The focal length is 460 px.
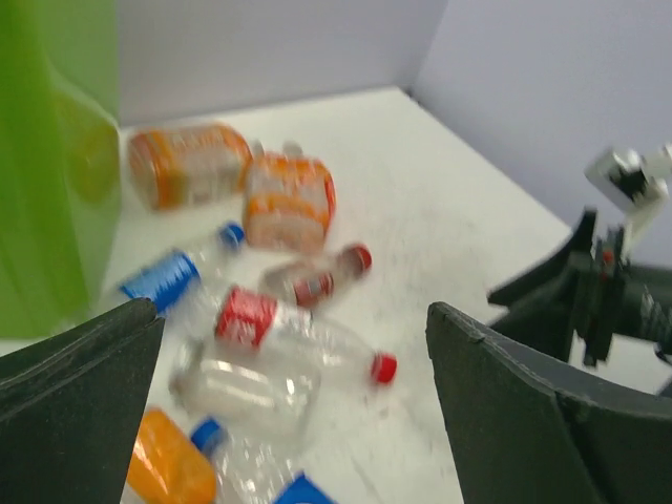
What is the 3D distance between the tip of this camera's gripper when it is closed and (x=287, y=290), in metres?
0.326

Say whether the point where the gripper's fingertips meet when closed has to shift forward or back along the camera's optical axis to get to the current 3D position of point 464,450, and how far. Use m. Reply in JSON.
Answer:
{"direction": "back", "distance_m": 0.034}

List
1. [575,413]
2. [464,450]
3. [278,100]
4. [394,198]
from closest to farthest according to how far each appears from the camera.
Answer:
[575,413], [464,450], [394,198], [278,100]

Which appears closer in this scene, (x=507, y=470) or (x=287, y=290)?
(x=507, y=470)

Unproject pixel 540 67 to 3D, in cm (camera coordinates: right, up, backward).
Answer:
(35.1, 31.8, -80.7)

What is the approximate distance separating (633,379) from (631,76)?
446 millimetres

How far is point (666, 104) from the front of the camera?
0.688 meters

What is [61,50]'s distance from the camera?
0.887 ft

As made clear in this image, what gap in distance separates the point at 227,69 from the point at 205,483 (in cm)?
60.5

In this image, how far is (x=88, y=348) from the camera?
0.321 ft

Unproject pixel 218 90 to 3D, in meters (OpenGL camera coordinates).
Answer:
(-0.192, 0.263, -0.733)

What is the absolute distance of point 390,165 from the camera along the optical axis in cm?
78.2

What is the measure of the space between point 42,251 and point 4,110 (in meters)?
0.129

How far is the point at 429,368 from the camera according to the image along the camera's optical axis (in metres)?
0.523

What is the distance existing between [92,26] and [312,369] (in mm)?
357

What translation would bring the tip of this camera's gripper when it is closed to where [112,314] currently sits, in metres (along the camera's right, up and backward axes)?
(-0.045, 0.002, 0.030)

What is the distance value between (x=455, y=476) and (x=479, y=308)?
228 mm

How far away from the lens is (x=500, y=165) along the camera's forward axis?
0.918 meters

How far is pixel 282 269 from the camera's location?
49.3 centimetres

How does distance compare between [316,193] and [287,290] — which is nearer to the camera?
[287,290]

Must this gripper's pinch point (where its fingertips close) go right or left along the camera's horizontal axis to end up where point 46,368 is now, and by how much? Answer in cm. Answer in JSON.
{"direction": "left", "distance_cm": 4.1}

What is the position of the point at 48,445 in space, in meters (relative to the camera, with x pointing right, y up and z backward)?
(-0.055, -0.037, -0.083)

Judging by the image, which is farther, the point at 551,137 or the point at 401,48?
the point at 401,48

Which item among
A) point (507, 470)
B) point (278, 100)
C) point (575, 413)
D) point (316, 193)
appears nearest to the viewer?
point (575, 413)

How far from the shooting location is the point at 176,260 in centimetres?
46.4

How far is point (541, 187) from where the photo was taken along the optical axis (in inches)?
34.09

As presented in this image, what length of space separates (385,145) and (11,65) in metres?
0.653
